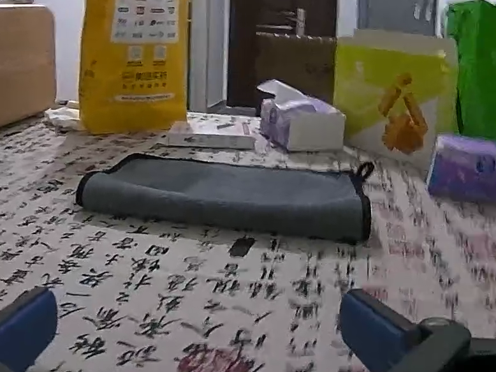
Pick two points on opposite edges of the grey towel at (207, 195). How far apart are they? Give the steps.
True span ≈ 28.6 cm
Edges: (77, 191), (368, 202)
Apparent span = √((368 - 77)² + (202 - 191)²) = 291 px
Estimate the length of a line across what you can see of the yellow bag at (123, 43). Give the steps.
True span ≈ 18.5 cm
Edges: (82, 42), (186, 46)
Apparent span = √((186 - 82)² + (46 - 42)²) = 104 px
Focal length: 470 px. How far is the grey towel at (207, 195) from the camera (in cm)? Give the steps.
Distance from the camera = focal length · true span / apparent span = 470 · 28.6 / 291 = 46.2 cm
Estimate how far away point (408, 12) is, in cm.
292.7
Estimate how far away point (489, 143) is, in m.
0.535
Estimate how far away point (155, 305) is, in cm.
32.2
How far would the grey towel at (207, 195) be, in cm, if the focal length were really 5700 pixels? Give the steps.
Distance from the camera = focal length · true span / apparent span = 5700 · 28.6 / 291 = 560.2 cm
